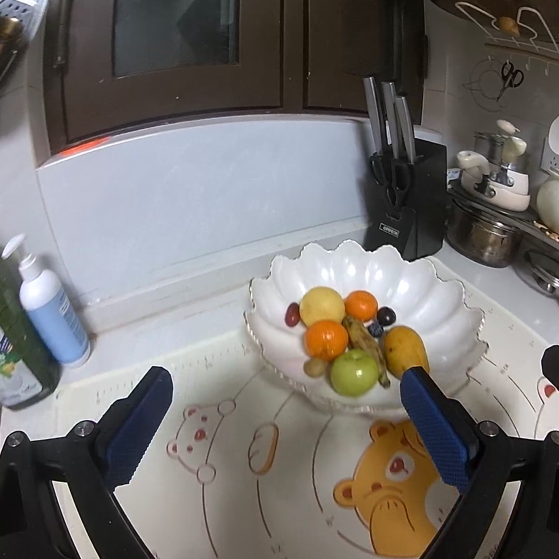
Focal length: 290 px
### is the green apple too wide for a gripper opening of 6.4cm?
no

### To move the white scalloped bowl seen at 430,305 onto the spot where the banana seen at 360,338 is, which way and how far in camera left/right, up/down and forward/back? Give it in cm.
11.9cm to the left, then 3.3cm down, then 5.5cm back

